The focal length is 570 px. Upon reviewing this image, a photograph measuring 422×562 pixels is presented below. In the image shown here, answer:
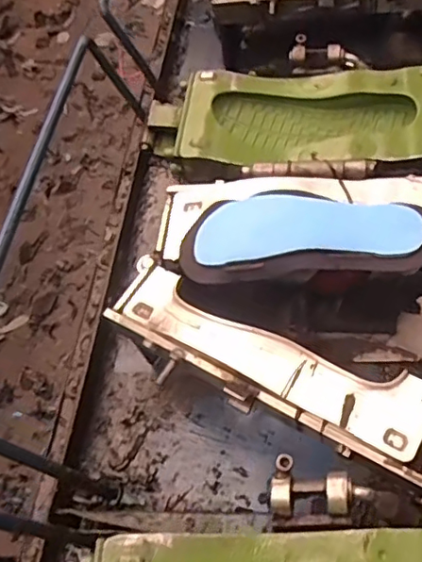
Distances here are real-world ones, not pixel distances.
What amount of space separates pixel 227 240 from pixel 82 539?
13.92 inches

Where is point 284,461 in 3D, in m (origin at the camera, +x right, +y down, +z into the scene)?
(0.064, 0.155, 0.485)

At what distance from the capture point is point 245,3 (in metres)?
0.95

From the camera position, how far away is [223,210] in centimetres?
64.6

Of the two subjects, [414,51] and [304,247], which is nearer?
[304,247]

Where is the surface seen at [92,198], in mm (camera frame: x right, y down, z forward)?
(-214, -154, 1108)

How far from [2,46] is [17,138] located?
345 mm

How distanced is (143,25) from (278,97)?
67.8 cm

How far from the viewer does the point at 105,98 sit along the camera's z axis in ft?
4.06

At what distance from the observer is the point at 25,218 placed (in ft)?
3.64

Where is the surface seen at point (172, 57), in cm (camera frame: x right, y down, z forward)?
(-7.0, -43.2, 112.9)

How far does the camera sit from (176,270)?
2.180 feet

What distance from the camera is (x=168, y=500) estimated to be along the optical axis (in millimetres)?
669

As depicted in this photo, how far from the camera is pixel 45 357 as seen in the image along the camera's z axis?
951 millimetres

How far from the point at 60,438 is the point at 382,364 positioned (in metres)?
0.41

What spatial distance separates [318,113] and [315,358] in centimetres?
39.3

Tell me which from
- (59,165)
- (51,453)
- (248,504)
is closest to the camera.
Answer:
(248,504)

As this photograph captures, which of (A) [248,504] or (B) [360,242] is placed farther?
(A) [248,504]

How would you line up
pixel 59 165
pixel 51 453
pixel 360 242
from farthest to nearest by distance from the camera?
pixel 59 165 → pixel 51 453 → pixel 360 242

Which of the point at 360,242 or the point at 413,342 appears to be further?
the point at 413,342

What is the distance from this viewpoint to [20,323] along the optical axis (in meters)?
1.00

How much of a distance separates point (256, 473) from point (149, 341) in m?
0.21

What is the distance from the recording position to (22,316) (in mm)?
1010
